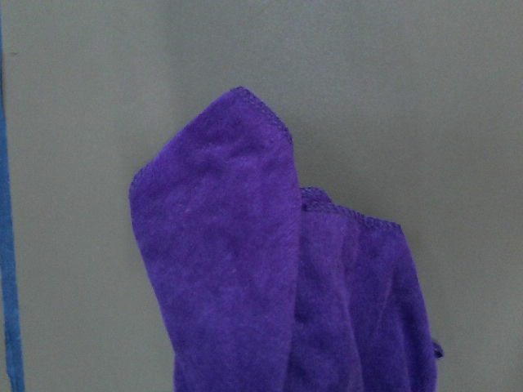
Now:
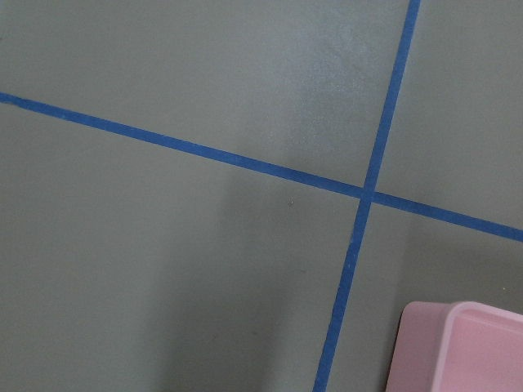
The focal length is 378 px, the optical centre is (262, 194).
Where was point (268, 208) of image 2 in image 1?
out of view
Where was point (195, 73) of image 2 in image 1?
out of view
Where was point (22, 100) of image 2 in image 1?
out of view
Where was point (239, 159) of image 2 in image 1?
out of view
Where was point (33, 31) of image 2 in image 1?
out of view
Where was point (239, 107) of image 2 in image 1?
out of view
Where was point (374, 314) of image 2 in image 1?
out of view
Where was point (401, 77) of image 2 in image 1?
out of view
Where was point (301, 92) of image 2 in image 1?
out of view
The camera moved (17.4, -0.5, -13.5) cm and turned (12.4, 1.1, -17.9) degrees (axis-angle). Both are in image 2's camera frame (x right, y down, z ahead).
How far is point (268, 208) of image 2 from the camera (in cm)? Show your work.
In image 1: out of view, so can't triangulate
Estimated depth ≈ 33.2 cm
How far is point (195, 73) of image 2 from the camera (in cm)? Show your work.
In image 1: out of view, so can't triangulate
Estimated depth ≈ 35.5 cm
